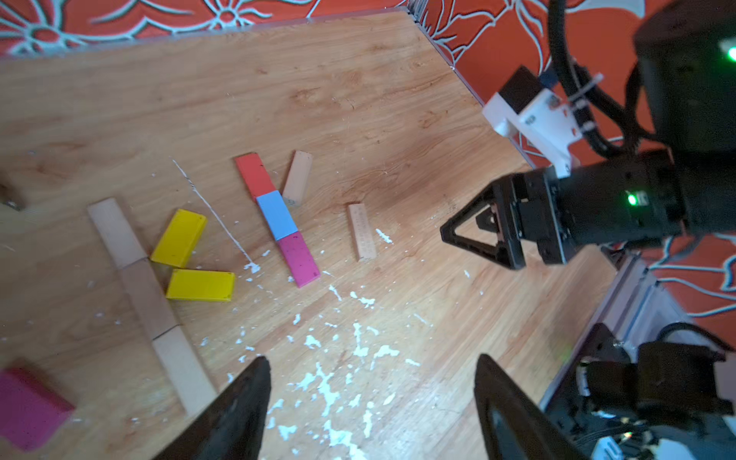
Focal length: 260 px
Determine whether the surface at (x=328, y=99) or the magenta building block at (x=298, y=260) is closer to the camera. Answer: The magenta building block at (x=298, y=260).
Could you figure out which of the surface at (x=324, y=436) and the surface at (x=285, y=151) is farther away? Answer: The surface at (x=285, y=151).
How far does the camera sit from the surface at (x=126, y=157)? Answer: About 312 millimetres.
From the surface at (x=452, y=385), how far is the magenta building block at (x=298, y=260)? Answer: About 243 millimetres.
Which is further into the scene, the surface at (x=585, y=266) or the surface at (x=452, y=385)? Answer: The surface at (x=585, y=266).
